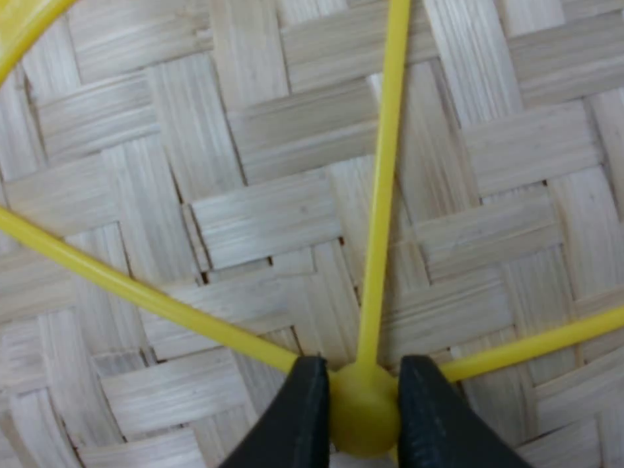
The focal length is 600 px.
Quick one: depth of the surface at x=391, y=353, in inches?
4.9 inches.
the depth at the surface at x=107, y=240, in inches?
5.2 inches.
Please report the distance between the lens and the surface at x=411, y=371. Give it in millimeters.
105 millimeters.
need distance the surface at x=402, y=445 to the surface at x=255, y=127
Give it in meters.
0.070 meters.
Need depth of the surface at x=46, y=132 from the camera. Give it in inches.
5.1 inches.
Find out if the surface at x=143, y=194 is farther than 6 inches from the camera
No.
